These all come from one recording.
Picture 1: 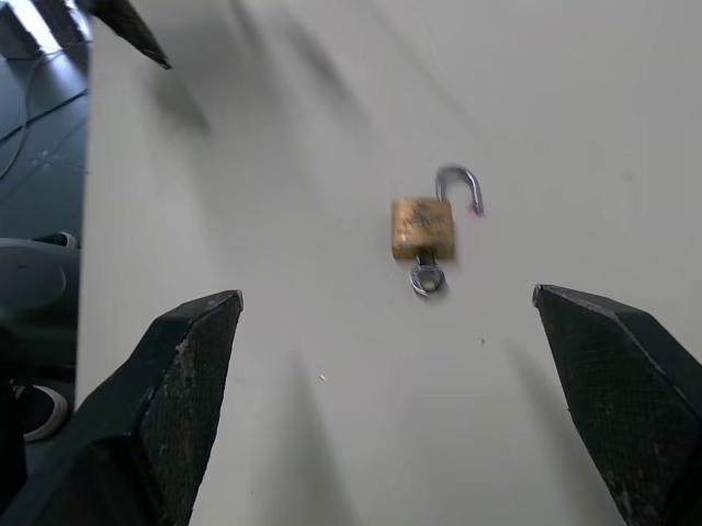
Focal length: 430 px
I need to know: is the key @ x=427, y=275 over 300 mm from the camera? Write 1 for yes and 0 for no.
0
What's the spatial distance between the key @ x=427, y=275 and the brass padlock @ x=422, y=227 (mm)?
19 mm.
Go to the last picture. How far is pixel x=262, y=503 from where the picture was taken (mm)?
124 mm.
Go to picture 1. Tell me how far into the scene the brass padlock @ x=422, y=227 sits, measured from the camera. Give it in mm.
169 mm.
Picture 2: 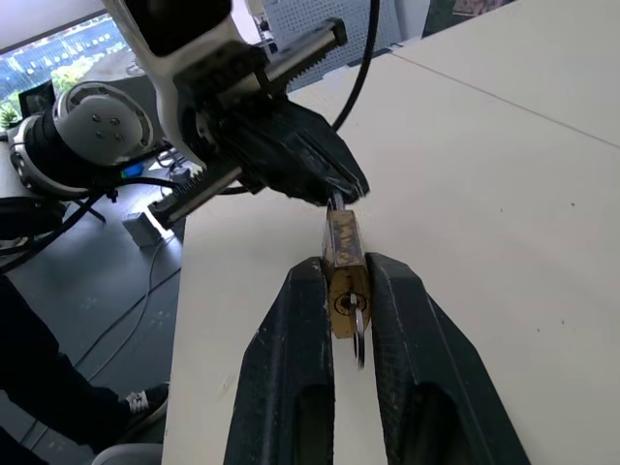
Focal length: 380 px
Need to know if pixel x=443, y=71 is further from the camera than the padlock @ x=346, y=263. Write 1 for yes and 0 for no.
1
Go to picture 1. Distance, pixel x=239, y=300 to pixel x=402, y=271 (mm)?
82 mm.
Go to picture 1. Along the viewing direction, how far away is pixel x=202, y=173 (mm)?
203 mm.
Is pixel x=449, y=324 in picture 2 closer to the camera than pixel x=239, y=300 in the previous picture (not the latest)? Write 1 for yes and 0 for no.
1
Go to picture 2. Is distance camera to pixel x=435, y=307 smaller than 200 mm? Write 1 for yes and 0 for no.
1
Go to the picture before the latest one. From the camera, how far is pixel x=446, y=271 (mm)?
168 mm.
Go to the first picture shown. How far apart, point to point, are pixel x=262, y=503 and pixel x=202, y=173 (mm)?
144 mm.
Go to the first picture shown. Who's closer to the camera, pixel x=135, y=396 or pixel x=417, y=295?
Pixel x=135, y=396.
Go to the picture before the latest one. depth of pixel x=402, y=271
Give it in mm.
169 mm.
